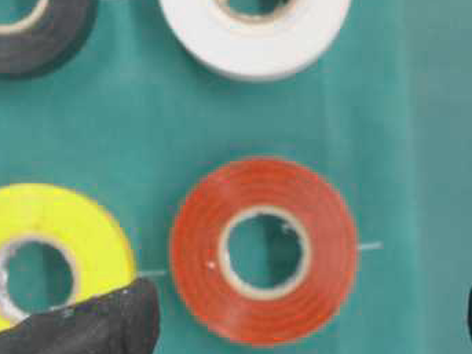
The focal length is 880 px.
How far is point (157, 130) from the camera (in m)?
0.367
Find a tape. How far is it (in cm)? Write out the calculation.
Pixel: (270, 47)
Endpoints: (164, 11), (347, 11)
Size in the image = 347 - 164 = 183 px
Real size ≈ 7.3 cm
Depth = focal length * real size / size in the image = 880 * 7.3 / 183 = 35.1 cm
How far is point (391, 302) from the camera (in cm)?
37.5
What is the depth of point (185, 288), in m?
0.351
